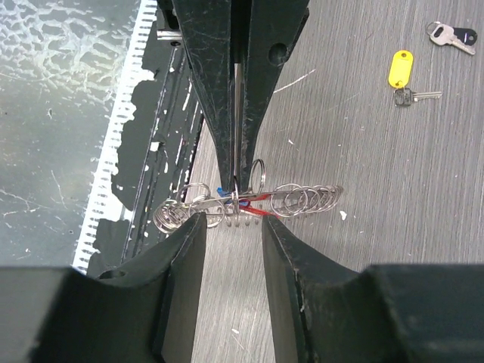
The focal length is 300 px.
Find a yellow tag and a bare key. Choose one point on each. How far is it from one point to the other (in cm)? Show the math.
Yellow tag: pixel (401, 69), depth ≈ 35.2 cm
Bare key: pixel (405, 96), depth ≈ 34.9 cm
Offset across the image ≈ 3.3 cm
Depth offset = 35.2 - 34.9 = 0.3 cm
Straight-line distance = √(offset across the image² + depth offset²) = √(3.3² + 0.3²) = 3.3 cm
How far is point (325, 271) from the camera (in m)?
0.077
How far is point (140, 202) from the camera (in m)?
0.385
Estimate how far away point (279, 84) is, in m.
0.377
